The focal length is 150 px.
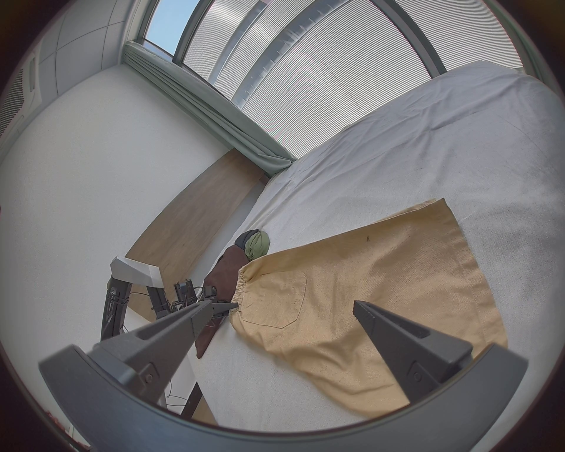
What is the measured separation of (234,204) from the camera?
3.866 feet

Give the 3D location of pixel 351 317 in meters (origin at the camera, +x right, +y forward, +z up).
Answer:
(0.088, 0.165, -0.115)

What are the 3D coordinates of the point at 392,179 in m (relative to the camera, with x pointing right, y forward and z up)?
(0.248, 0.289, 0.105)

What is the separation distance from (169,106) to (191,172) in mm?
833

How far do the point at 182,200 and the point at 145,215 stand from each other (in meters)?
0.270

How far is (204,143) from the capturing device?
1.184m

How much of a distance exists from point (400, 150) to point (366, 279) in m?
0.367

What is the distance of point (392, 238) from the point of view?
0.650 ft

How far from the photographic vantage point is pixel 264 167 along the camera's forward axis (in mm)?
1320

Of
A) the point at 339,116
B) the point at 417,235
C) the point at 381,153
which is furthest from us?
the point at 339,116

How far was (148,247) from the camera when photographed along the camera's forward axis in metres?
0.736

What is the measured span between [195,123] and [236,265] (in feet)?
4.774

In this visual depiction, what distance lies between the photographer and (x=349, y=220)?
31.8 cm

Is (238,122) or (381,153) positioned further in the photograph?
(238,122)

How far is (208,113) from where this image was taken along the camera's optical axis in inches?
41.12

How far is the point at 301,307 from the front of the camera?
24.3 centimetres

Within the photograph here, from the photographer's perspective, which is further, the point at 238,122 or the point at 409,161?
the point at 238,122

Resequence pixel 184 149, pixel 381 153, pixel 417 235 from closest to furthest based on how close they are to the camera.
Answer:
1. pixel 417 235
2. pixel 381 153
3. pixel 184 149

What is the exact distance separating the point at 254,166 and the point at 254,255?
44.55 inches

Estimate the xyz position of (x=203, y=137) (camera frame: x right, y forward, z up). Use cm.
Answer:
(-72.6, 119.1, 82.2)

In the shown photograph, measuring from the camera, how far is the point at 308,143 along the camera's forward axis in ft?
3.829

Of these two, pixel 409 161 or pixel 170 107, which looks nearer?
pixel 409 161

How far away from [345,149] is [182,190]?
1.071 m
